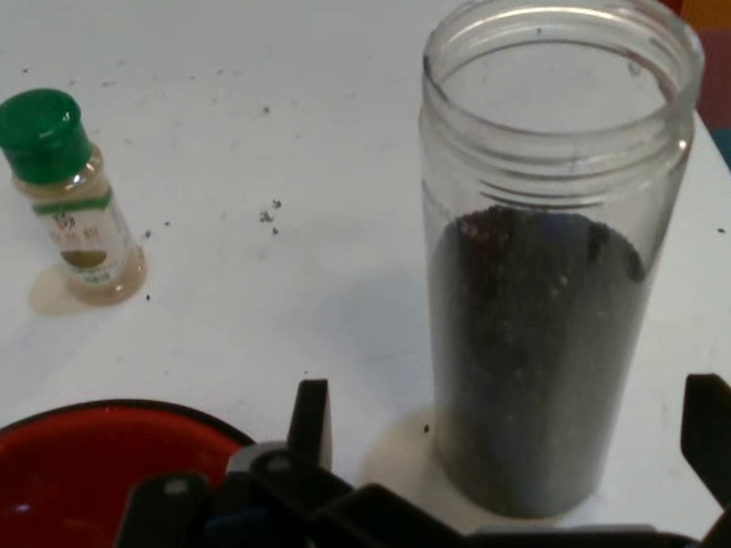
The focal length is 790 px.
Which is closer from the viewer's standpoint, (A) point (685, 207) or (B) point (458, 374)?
(B) point (458, 374)

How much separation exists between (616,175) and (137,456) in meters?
0.187

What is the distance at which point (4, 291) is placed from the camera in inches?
15.59

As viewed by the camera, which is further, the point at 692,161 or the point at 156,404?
the point at 692,161

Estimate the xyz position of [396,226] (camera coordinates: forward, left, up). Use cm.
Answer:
(40.1, -1.6, 2.4)

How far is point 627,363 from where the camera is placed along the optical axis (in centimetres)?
25.0

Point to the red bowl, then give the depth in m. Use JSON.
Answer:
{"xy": [53, 488], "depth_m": 0.279}

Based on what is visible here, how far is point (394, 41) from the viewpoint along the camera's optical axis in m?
0.510

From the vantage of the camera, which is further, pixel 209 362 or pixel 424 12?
pixel 424 12

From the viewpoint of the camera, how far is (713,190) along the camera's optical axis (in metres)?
0.396

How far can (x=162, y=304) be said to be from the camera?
38.1 cm

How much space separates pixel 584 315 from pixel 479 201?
0.048 metres

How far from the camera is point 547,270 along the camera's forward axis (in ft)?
0.653

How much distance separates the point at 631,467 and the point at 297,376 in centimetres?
14.0

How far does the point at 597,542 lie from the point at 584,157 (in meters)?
0.095

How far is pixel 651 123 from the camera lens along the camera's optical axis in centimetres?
17.4

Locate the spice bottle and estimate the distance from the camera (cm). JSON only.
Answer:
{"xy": [66, 201], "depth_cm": 33.5}

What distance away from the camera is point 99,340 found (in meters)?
0.370

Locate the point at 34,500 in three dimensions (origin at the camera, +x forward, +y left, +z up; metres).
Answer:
(0.278, 0.115, -0.079)
